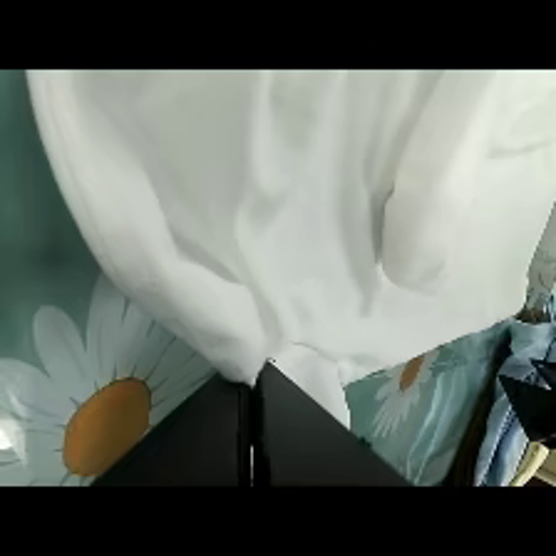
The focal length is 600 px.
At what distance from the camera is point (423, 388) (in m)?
0.512

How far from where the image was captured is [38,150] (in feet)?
0.499

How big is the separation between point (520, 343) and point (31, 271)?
667 mm

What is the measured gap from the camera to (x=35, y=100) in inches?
5.76

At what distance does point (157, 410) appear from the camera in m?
0.229

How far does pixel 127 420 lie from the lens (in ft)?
0.712

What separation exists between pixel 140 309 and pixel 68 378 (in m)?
0.033

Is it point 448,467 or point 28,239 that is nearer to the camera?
point 28,239

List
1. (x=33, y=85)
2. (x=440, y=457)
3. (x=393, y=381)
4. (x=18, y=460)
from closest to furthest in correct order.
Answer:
(x=33, y=85)
(x=18, y=460)
(x=393, y=381)
(x=440, y=457)

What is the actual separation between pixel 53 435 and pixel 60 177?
86 millimetres

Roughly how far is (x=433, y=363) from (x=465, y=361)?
10.7 cm

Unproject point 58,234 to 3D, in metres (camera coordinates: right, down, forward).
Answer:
(-0.056, -0.015, 0.166)

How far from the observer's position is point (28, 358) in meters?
0.175

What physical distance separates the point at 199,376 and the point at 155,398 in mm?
24

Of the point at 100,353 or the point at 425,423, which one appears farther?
the point at 425,423

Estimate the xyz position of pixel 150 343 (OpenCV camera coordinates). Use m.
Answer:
(-0.039, 0.020, 0.213)

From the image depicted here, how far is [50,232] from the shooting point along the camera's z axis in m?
0.164

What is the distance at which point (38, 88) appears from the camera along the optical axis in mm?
146

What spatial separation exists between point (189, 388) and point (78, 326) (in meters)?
0.069

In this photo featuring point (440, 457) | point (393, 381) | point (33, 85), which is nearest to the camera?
point (33, 85)

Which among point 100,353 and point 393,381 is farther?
point 393,381

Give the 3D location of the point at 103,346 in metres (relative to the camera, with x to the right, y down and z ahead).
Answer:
(-0.051, 0.019, 0.196)

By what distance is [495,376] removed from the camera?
74.5 centimetres
